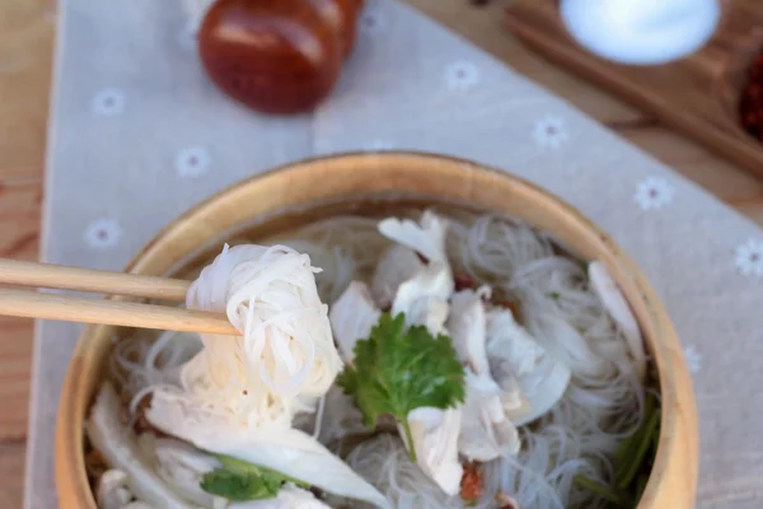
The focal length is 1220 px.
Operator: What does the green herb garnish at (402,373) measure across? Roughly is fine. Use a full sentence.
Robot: The green herb garnish at (402,373) has a width of 3 centimeters.
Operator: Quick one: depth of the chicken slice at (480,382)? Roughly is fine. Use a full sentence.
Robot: Measured from the camera, the chicken slice at (480,382) is 30 centimeters away.
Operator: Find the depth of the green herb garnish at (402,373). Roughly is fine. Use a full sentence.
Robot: Relative to the camera, the green herb garnish at (402,373) sits at a depth of 29 centimeters.
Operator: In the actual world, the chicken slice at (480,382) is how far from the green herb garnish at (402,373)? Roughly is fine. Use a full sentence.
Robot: The chicken slice at (480,382) and the green herb garnish at (402,373) are 2 centimeters apart.
